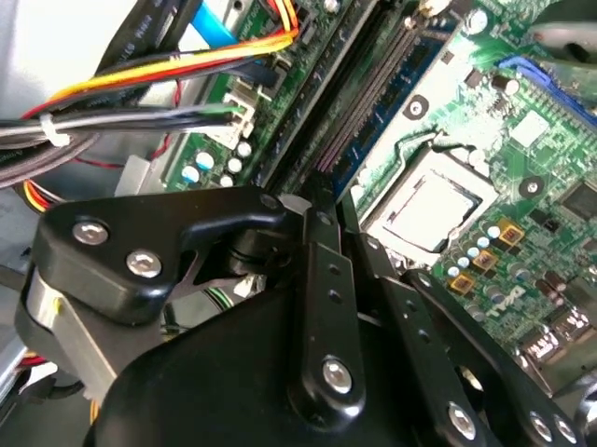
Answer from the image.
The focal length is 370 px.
[request] 0.02 m of clearance, enough for the processor socket?
[reply] no
[request] Compute the depth of the processor socket in camera coordinates. [m] Round it. Digits only.
[reply] 0.18
